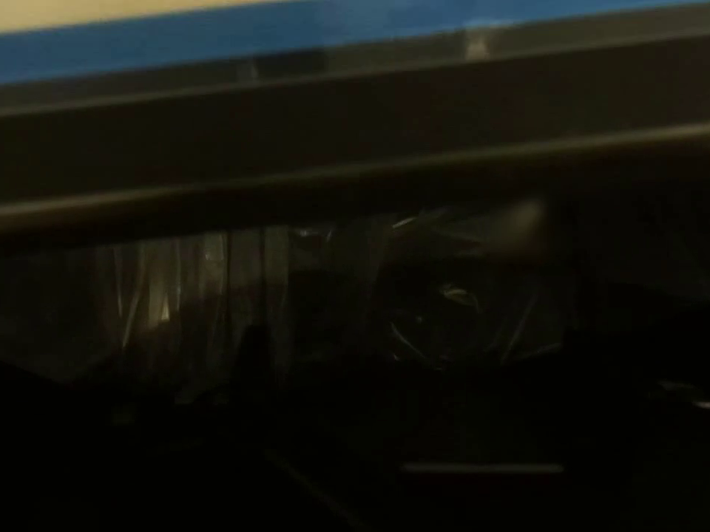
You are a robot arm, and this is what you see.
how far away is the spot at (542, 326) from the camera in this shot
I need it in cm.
47.5
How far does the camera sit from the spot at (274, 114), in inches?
3.7
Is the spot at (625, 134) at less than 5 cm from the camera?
no
